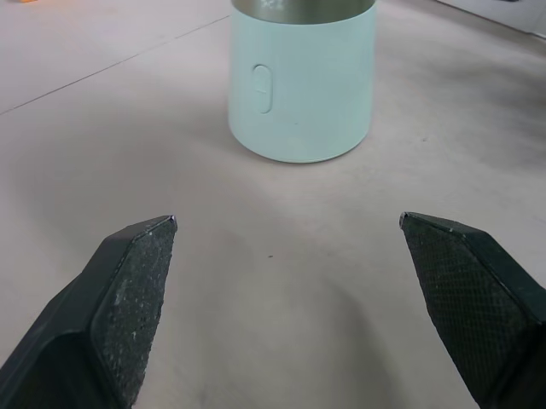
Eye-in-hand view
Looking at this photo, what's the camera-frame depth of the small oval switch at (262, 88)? Roughly 146 mm from the viewpoint.
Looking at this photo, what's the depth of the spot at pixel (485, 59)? Roughly 229 mm from the viewpoint.
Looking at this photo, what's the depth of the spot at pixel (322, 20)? Roughly 126 mm from the viewpoint.
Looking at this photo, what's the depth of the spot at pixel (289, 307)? Roughly 114 mm from the viewpoint.
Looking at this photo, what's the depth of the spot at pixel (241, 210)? Roughly 144 mm from the viewpoint.
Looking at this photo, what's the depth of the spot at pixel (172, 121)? Roughly 187 mm from the viewpoint.
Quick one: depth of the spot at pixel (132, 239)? The camera is 74 mm from the spot at pixel (132, 239).
